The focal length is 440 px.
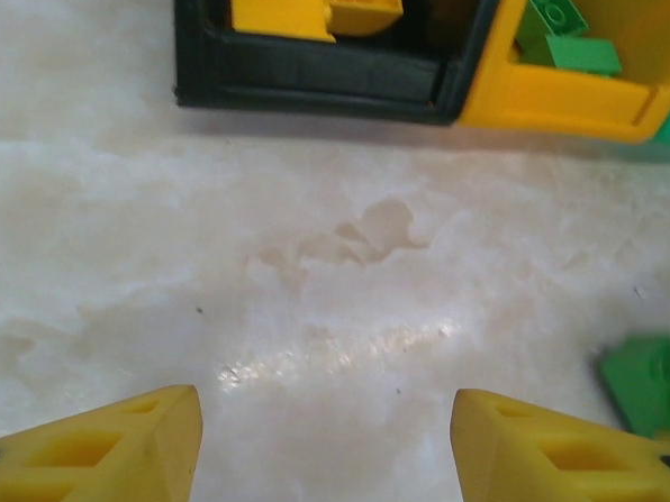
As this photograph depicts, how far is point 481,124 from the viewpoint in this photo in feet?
0.666

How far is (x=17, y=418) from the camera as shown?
0.464 feet

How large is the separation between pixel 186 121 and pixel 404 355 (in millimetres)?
138

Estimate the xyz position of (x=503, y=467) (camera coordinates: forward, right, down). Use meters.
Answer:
(0.070, 0.027, 0.034)

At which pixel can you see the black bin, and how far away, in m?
(308, 76), 0.171 m

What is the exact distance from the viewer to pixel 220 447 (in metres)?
0.159

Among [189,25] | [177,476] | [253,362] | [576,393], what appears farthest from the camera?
[576,393]

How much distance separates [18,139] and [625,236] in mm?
305

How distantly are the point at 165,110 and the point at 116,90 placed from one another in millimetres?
21

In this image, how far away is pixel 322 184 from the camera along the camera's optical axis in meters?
0.201

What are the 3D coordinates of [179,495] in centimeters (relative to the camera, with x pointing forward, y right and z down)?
(8.2, -2.9, 4.6)

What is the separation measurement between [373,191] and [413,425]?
4.12 inches

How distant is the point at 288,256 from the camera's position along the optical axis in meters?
0.187

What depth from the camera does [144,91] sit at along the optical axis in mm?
185

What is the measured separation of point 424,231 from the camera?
0.212 metres

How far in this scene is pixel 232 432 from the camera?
0.530 ft

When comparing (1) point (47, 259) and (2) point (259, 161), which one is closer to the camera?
(1) point (47, 259)

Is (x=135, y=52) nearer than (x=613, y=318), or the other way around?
(x=135, y=52)
